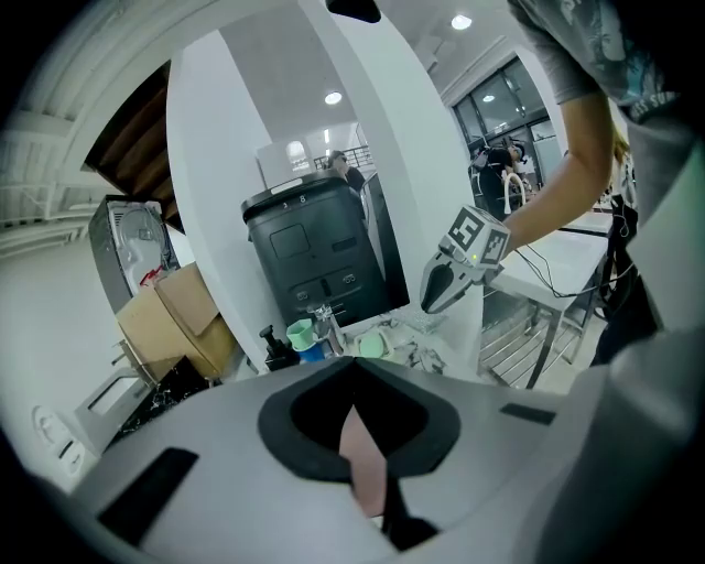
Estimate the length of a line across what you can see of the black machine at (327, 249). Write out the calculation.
Physical span ≈ 52.0 cm
Opposite edges: (264, 270), (368, 236)
Span in the image = sqrt((368 - 264)^2 + (270 - 236)^2) = 109 px
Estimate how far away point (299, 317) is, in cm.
79.0
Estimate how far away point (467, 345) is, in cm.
57.4
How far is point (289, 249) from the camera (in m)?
0.70
